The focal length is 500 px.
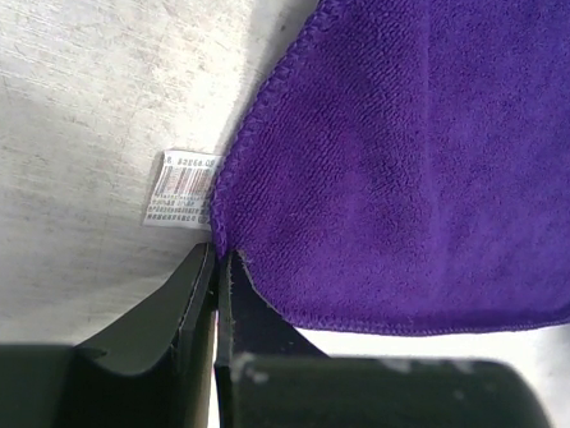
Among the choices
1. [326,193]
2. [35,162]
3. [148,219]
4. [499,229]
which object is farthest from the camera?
[499,229]

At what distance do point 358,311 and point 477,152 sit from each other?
76 millimetres

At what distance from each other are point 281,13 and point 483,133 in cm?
10.3

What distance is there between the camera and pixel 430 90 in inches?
6.44

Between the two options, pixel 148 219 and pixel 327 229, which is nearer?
pixel 148 219

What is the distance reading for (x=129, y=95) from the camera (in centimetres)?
11.4

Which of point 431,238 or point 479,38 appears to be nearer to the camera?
point 479,38

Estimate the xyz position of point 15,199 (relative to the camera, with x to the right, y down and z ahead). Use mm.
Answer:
(-62, -3, 110)

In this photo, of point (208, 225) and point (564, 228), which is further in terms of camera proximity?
point (564, 228)

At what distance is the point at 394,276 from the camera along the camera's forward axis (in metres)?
0.203

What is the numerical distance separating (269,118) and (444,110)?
69mm

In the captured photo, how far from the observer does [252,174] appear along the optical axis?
5.60 inches

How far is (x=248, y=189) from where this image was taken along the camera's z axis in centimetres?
14.4

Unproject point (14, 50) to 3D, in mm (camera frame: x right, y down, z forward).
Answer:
(-55, -33, 96)

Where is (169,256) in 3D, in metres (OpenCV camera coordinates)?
(-0.034, 0.012, 0.143)

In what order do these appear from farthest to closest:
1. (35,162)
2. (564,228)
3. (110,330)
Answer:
(564,228) > (35,162) > (110,330)

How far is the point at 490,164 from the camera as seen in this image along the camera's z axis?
0.206 metres

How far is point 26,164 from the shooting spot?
108 millimetres

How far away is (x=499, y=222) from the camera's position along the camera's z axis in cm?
23.3

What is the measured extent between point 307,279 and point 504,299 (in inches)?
5.87

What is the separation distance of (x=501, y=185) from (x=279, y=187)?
116 mm

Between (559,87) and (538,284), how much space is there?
0.127 m

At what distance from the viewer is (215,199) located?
13.9 centimetres
